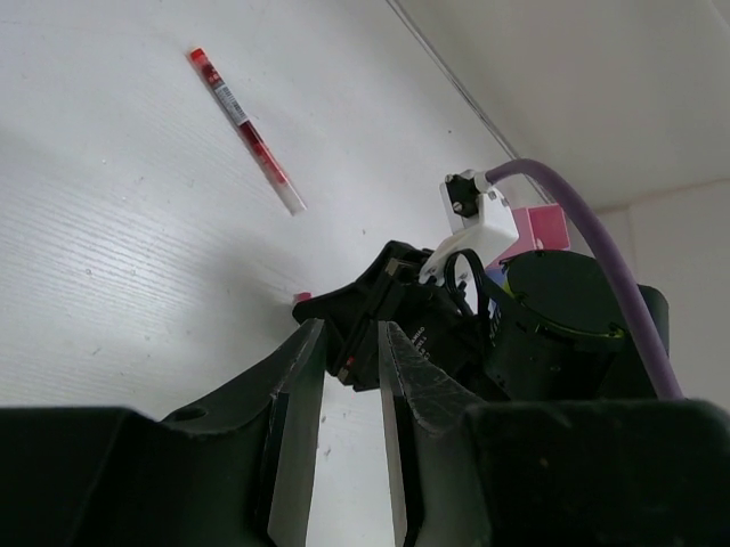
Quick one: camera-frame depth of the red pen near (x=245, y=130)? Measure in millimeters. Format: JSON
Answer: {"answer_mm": 344}
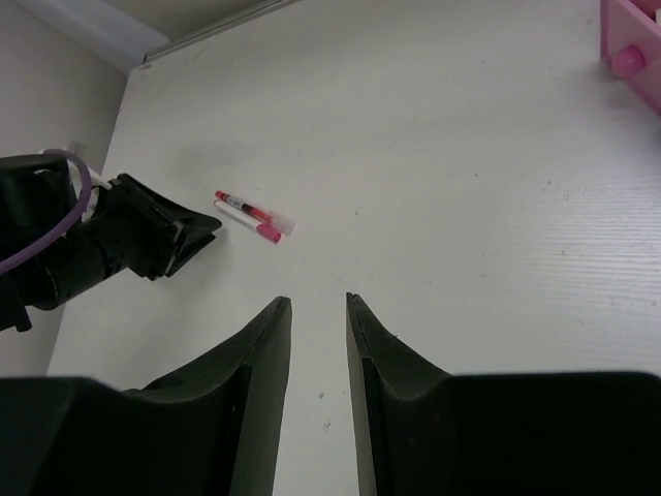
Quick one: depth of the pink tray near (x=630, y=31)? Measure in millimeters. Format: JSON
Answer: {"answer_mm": 264}
